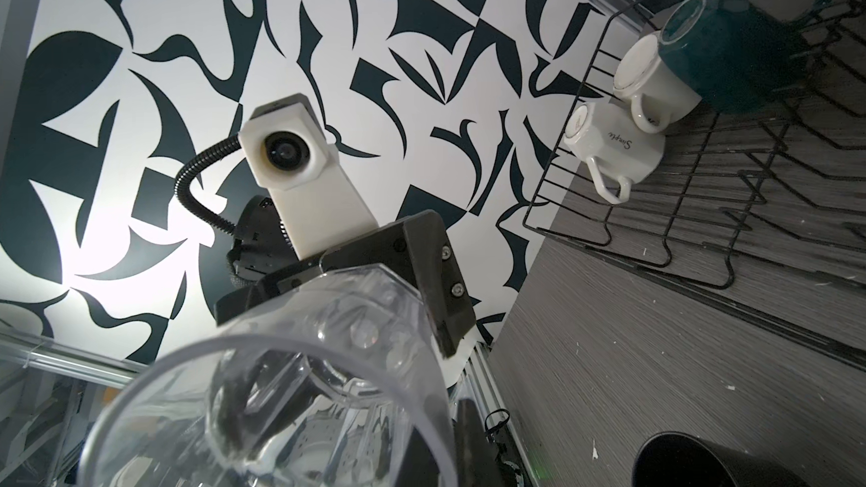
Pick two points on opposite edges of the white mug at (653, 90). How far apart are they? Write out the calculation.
Physical span ≈ 10.4 cm
Edges: (628, 51), (674, 121)
Span in the image = √((674 - 628)² + (121 - 51)²) = 84 px
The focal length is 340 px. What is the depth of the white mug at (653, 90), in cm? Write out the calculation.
Depth = focal length · physical span / span in the image = 340 · 10.4 / 84 = 42.1 cm
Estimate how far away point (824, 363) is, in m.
0.26
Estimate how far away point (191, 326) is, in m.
0.66
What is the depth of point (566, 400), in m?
0.48
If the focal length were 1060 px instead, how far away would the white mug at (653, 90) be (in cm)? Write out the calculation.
Depth = focal length · physical span / span in the image = 1060 · 10.4 / 84 = 131.2 cm
